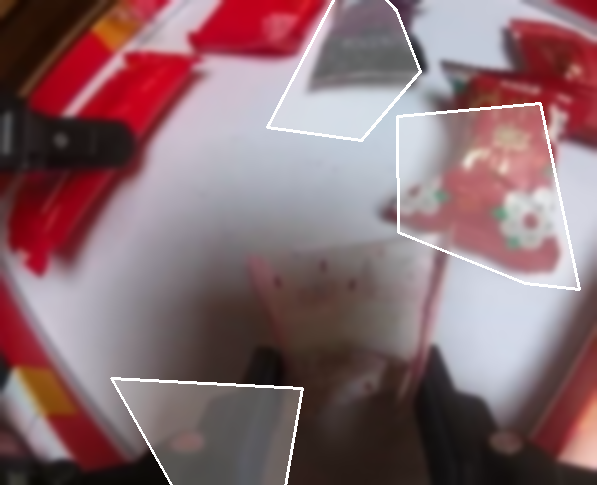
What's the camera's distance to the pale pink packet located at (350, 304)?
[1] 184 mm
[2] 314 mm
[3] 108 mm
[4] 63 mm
3

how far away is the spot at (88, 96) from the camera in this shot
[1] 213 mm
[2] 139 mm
1

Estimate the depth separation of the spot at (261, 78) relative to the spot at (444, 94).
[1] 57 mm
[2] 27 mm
2

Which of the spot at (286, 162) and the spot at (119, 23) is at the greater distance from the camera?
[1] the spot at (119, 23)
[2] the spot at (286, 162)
1

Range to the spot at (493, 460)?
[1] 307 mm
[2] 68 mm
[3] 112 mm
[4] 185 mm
2

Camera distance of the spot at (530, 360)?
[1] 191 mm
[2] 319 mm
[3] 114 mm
3

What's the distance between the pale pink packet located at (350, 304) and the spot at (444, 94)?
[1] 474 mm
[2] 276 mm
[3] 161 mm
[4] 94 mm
4

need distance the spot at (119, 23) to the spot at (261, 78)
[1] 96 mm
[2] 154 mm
1

